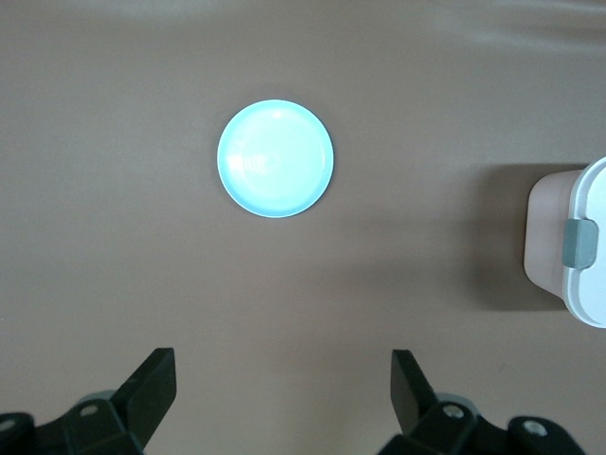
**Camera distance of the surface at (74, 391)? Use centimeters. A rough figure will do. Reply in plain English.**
64 centimeters from the camera.

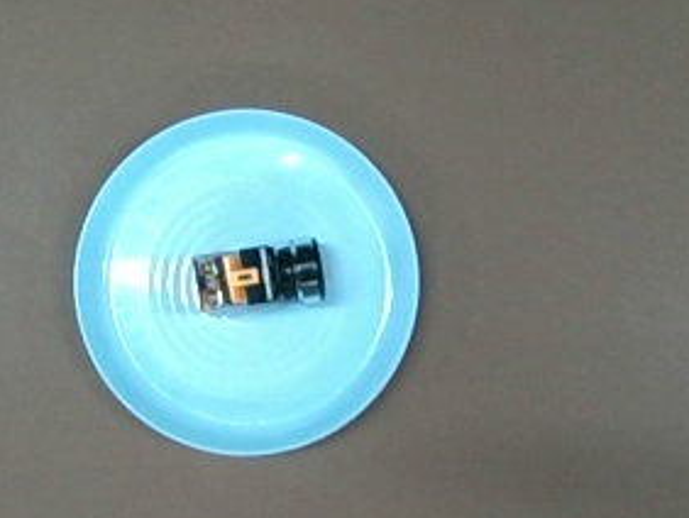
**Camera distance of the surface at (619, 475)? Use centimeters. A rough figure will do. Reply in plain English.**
52 centimeters from the camera.

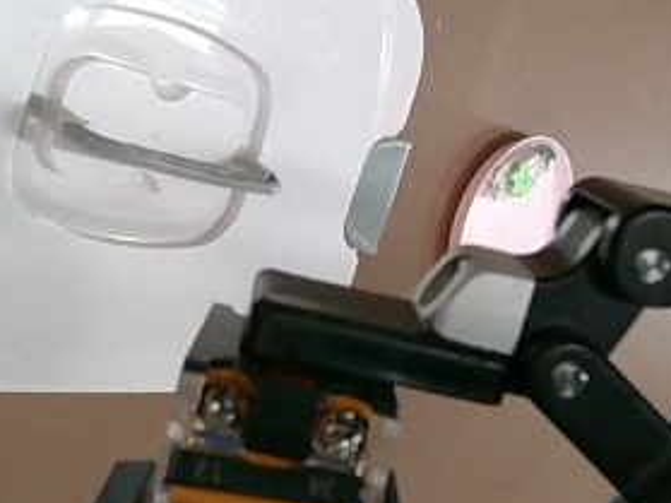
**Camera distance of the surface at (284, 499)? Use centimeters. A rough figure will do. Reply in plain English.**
12 centimeters from the camera.

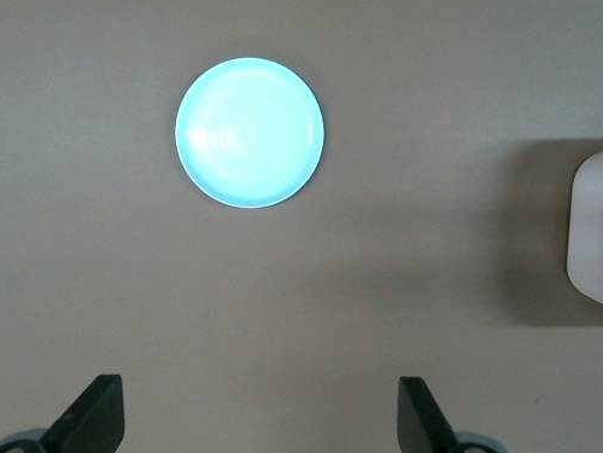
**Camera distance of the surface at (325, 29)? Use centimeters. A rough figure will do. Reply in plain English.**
59 centimeters from the camera.

